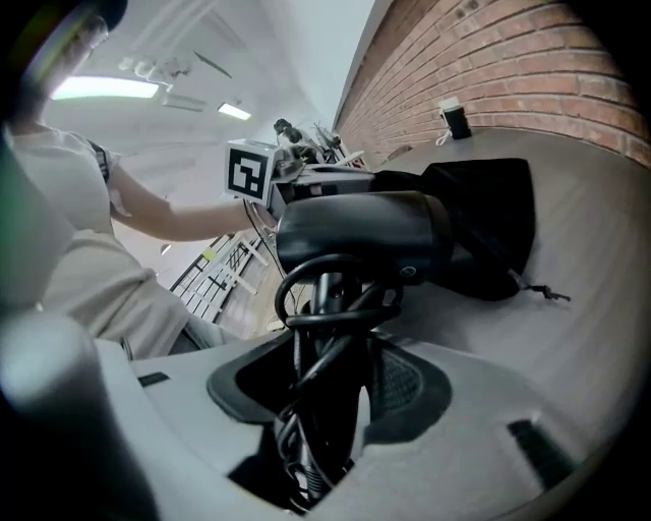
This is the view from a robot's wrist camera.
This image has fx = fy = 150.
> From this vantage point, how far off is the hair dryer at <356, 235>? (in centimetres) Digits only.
9.8
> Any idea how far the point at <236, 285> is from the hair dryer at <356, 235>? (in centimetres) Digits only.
396.0
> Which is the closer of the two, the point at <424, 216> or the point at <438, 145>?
point at <424, 216>
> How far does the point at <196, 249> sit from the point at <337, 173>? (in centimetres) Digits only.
388.9
